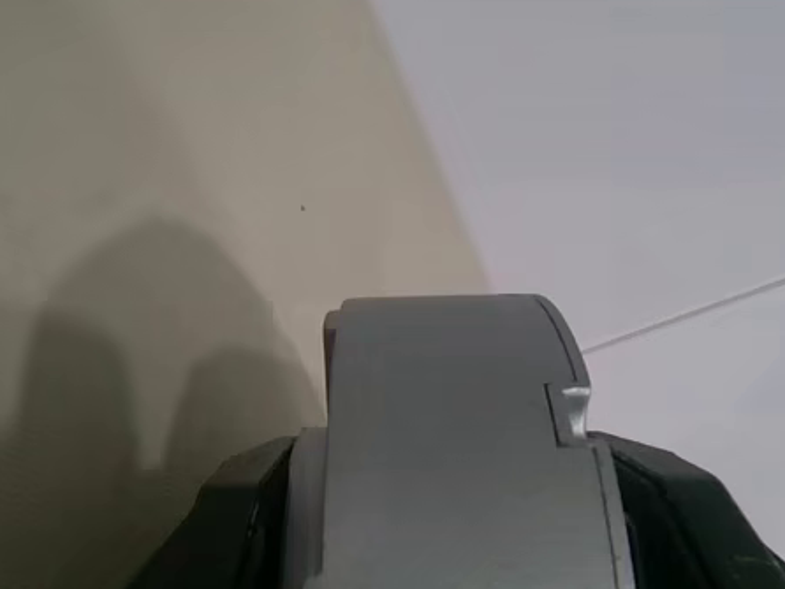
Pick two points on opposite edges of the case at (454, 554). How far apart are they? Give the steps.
Actual size ≈ 3.0 cm
Endpoints: (322, 558), (628, 549)
Size in the image = √((628 - 322)² + (558 - 549)²) = 306 px
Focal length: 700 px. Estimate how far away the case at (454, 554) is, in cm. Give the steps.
Depth = focal length · actual size / size in the image = 700 · 3.0 / 306 = 6.9 cm
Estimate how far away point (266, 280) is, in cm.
16.0
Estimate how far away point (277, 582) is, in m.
0.074
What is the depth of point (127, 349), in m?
0.107
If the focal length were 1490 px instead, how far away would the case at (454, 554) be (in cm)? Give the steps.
Depth = focal length · actual size / size in the image = 1490 · 3.0 / 306 = 14.6 cm
